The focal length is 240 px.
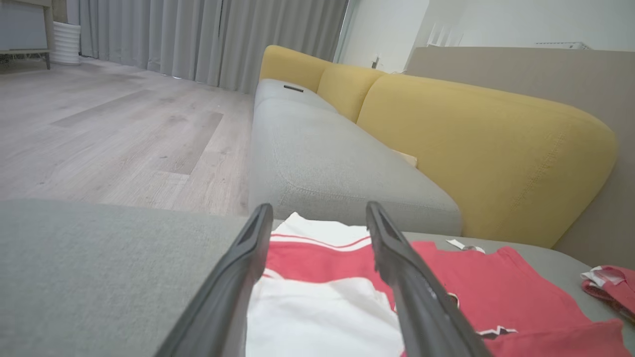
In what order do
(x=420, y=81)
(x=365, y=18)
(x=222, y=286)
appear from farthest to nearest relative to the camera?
1. (x=365, y=18)
2. (x=420, y=81)
3. (x=222, y=286)

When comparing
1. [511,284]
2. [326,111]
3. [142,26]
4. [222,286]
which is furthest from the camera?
[142,26]

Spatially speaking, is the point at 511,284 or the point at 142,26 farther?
the point at 142,26

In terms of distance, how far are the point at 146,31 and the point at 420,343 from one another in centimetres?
394.4

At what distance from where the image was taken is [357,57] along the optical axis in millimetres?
2537

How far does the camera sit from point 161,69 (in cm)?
301.0

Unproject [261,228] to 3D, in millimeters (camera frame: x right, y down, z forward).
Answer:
(-21, 15, 91)

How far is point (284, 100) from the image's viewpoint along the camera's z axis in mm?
1328

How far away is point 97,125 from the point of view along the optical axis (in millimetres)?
1253

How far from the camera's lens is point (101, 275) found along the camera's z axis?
18.6 centimetres

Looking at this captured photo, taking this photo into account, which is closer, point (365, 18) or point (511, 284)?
point (511, 284)

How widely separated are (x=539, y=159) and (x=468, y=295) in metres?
0.51

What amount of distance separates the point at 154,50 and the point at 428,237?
3781mm

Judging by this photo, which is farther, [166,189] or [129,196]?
[166,189]

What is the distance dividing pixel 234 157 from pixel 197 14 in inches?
102.40

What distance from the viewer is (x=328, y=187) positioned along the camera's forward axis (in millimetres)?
538

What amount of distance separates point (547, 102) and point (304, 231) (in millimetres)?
753

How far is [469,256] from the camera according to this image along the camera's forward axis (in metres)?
0.36

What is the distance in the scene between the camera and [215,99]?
252.7 cm

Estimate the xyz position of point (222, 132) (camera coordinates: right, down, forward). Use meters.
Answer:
(-0.654, -0.392, 1.677)

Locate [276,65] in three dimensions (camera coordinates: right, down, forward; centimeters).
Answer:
(-42.6, -128.0, 249.5)

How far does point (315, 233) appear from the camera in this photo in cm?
32.0

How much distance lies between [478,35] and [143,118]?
2.18m
